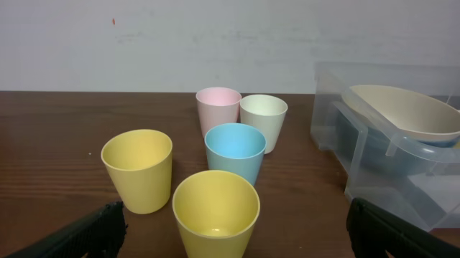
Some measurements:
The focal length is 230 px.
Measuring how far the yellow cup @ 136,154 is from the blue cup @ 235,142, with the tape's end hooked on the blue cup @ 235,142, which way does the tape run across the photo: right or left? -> left
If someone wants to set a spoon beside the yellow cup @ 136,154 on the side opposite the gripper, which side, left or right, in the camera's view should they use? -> left
